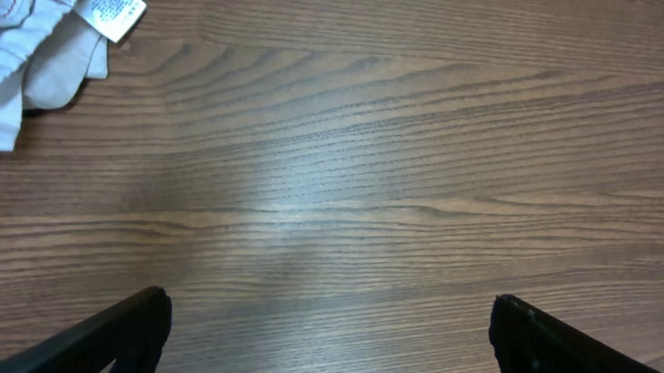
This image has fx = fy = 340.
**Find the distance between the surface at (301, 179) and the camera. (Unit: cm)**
25.8 centimeters.

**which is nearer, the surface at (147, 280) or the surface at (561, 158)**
The surface at (147, 280).

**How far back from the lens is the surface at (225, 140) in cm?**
24.6 centimeters.

